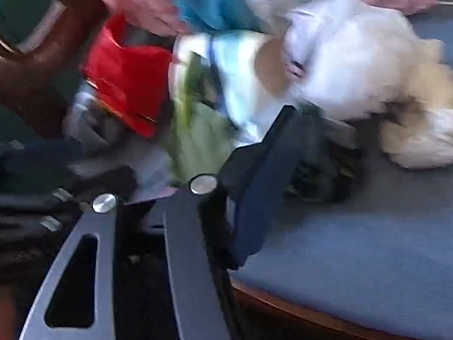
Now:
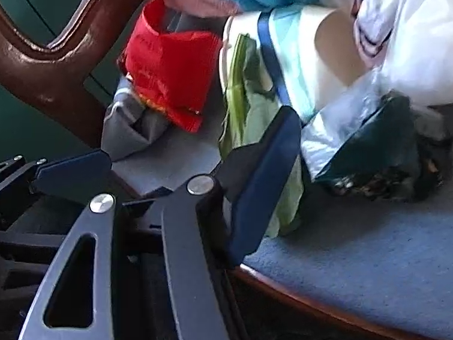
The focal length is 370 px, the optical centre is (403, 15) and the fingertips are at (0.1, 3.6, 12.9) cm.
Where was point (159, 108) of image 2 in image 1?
[117, 113]
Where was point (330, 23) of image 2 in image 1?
[267, 48]
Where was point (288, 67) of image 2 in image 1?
[229, 82]
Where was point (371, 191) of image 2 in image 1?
[297, 192]
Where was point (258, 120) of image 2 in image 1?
[204, 127]
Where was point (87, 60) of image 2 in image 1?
[52, 65]
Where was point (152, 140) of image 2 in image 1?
[110, 141]
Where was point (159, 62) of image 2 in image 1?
[119, 72]
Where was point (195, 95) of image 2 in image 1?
[150, 103]
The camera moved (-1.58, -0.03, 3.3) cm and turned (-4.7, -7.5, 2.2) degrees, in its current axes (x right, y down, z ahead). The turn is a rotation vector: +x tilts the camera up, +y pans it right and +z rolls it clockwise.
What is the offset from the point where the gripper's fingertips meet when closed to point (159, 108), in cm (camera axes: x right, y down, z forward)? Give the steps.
In image 1: (117, 113)
Lens distortion: too large to triangulate
Depth by eye ~ 20.0 cm
Right of the camera ~ -16.2 cm
Down from the camera ~ 6.1 cm
From the fingertips = (right, down, depth) - fingertips = (-16.2, 6.1, 20.0) - (0.1, 3.6, 12.9) = (-16.3, 2.5, 7.1) cm
Between the fingers? no
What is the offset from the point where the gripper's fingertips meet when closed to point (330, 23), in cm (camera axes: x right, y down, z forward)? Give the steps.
In image 1: (267, 48)
Lens distortion: too large to triangulate
Depth by eye ~ 17.8 cm
Right of the camera = (x - centre x) * depth / focal length = (330 - 403) * 17.8 / 370 = -3.5 cm
Down from the camera = (y - centre y) * depth / focal length = (23 - 15) * 17.8 / 370 = 0.4 cm
From the fingertips = (right, down, depth) - fingertips = (-3.5, 0.4, 17.8) - (0.1, 3.6, 12.9) = (-3.6, -3.2, 4.9) cm
Between the fingers? no
